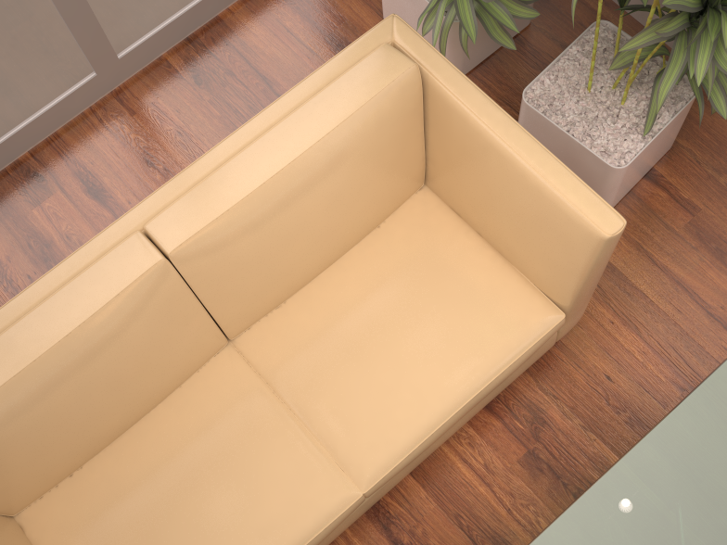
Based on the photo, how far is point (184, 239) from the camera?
1.99 m

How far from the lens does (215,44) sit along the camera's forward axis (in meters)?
3.29

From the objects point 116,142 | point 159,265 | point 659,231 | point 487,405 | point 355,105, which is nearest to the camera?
point 159,265

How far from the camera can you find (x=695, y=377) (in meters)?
2.59

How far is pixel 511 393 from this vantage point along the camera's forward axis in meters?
2.62

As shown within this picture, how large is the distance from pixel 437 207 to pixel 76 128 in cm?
150

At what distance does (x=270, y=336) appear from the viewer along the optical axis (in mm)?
2341

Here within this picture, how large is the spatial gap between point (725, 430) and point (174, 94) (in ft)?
7.50

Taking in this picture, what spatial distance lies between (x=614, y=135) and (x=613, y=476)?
1.20 metres

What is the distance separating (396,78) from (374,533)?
134cm

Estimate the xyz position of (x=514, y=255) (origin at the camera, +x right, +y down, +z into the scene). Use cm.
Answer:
(43, -5, 234)

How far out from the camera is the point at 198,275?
207 centimetres

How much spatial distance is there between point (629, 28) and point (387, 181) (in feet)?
4.68

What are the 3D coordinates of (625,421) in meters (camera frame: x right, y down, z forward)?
(0.84, 0.47, 2.55)

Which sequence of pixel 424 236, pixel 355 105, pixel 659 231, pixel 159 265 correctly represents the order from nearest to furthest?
pixel 159 265, pixel 355 105, pixel 424 236, pixel 659 231

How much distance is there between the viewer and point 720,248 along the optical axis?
277 cm

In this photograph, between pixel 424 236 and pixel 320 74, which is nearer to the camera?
pixel 320 74

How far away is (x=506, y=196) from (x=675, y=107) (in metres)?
0.86

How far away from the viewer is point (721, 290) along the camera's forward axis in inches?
107

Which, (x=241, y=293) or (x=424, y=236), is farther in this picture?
(x=424, y=236)

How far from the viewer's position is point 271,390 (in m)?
2.28

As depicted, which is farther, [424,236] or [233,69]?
[233,69]

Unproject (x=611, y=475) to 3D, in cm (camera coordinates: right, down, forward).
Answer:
(61, 49, 194)
